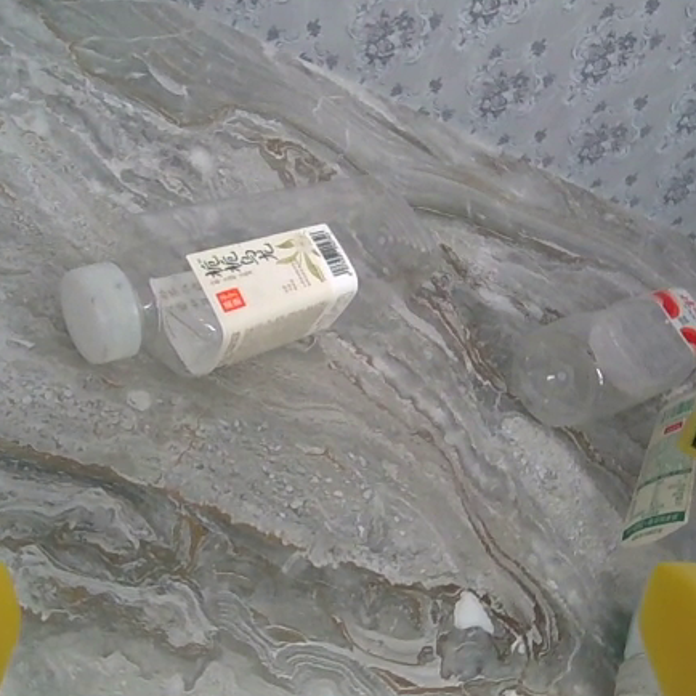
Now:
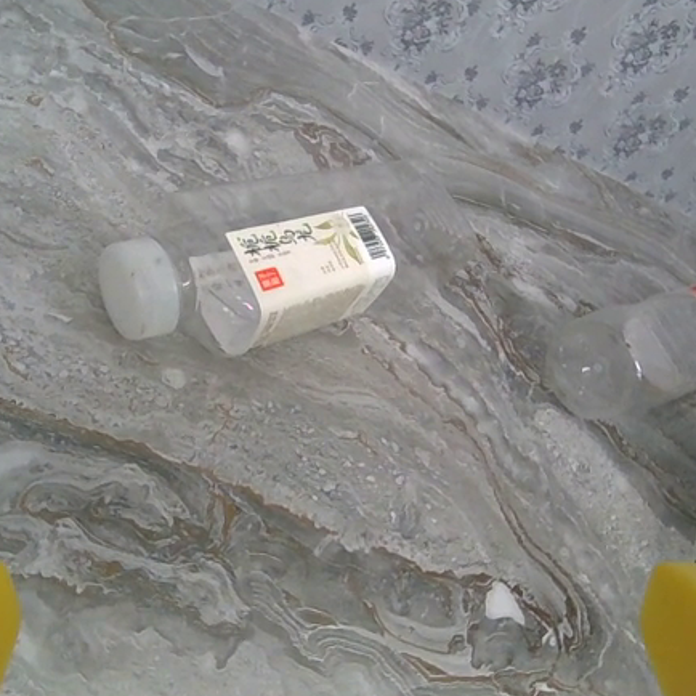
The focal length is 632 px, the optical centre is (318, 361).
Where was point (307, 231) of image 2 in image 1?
[268, 251]
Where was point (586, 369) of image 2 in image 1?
[551, 377]
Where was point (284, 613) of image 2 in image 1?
[252, 632]
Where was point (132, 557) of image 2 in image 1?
[98, 581]
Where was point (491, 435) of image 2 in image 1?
[459, 445]
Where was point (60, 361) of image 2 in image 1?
[23, 387]
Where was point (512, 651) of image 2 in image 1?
[481, 660]
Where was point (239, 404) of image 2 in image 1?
[205, 424]
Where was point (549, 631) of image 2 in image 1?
[518, 638]
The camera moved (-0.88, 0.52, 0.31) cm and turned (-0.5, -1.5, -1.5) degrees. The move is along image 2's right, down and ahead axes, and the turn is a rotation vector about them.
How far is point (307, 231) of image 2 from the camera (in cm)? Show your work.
Same point in image 1: (268, 251)
Lens distortion: small
Without the rotation = (268, 251) rotated by (0.5, 1.5, 1.5) degrees = (288, 244)
Shift in x = 288 - 307 = -19 px
Pixels from centre = 288 - 318 = -30 px
Depth = (focal length * move right - pixels from centre * move ahead) / shift = (632 * (-0.88) - (-30) * 0.31) / (-19) = (-556.16 - (-9.3)) / (-19) = -546.86 / (-19) = 28.8 cm
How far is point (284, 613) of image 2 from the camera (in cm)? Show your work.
Same point in image 1: (252, 632)
Lens distortion: small
Without the rotation = (252, 632) rotated by (0.5, 1.5, 1.5) degrees = (262, 623)
Shift in x = 262 - 284 = -22 px
Pixels from centre = 262 - 318 = -56 px
Depth = (focal length * move right - pixels from centre * move ahead) / shift = (632 * (-0.88) - (-56) * 0.31) / (-22) = (-556.16 - (-17.36)) / (-22) = -538.8 / (-22) = 24.5 cm
